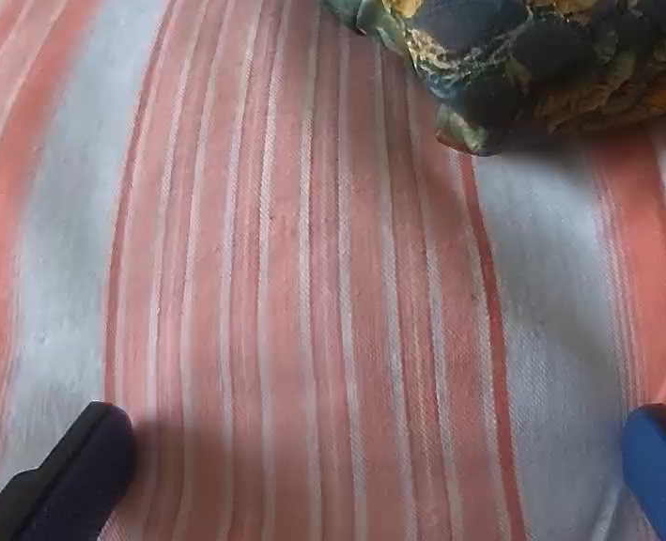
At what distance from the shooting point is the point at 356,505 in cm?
11.6

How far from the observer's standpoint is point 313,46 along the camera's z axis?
0.175 metres

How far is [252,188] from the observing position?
153 mm

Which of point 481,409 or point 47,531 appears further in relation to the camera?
point 481,409

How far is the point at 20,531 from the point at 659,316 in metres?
0.141

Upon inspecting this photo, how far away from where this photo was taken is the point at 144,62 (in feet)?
0.588

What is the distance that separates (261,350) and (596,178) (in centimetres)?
9.7

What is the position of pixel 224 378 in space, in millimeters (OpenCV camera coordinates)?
(-25, 25, 131)

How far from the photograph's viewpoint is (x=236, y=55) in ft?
0.578

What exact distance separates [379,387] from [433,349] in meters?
0.015

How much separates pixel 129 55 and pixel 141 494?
14.0 cm

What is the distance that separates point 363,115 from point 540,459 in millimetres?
103

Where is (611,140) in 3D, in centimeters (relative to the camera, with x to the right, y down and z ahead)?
(7.8, -3.6, 14.6)

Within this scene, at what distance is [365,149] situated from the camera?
0.154 m

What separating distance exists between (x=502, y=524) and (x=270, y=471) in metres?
0.051

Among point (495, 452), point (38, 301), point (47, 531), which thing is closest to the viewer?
point (47, 531)

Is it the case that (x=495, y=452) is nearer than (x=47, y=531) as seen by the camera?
No

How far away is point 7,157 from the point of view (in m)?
0.166

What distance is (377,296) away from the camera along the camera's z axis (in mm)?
136

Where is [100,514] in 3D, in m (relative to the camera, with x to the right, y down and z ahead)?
(-0.049, 0.050, 0.106)

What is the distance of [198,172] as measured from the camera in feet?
0.517

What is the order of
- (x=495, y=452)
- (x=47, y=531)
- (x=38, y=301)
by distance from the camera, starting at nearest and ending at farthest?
(x=47, y=531) → (x=495, y=452) → (x=38, y=301)

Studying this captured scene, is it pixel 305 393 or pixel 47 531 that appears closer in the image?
pixel 47 531
